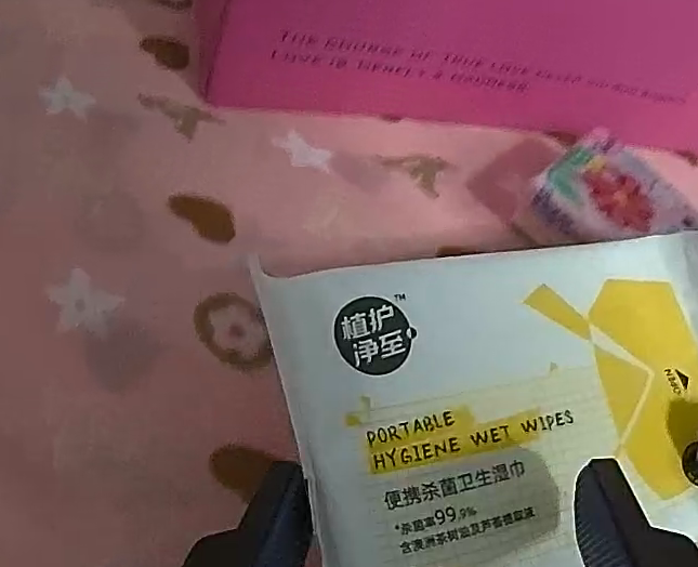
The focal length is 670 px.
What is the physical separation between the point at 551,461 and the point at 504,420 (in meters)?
0.01

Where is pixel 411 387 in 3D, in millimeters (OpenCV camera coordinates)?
(11, 19, 122)

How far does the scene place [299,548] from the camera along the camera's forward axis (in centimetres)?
10.5

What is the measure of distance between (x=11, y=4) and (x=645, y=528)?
10.07 inches

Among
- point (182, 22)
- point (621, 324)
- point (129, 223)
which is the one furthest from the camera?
point (182, 22)

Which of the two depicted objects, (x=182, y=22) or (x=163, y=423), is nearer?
(x=163, y=423)

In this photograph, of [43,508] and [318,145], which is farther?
[318,145]

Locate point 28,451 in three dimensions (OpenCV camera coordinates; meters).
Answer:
(-0.071, 0.035, 0.130)

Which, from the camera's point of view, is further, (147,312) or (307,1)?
(307,1)

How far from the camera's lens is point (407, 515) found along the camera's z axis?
11.2 centimetres

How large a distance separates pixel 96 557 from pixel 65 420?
31 mm

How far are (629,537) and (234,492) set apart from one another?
0.280ft

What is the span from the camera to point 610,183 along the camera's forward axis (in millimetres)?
205

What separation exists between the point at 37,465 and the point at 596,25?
21.3 cm

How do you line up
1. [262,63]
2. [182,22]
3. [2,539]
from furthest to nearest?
1. [182,22]
2. [262,63]
3. [2,539]

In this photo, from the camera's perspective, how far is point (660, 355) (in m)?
0.14

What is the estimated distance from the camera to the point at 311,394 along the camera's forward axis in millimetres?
118

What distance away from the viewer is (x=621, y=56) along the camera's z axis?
222 millimetres

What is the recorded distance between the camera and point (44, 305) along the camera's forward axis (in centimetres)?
15.2

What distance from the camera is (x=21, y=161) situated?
0.573 ft

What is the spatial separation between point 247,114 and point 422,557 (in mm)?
153

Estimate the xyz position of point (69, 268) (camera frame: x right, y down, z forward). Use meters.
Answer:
(-0.072, -0.004, 0.160)

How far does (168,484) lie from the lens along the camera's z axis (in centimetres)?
13.6
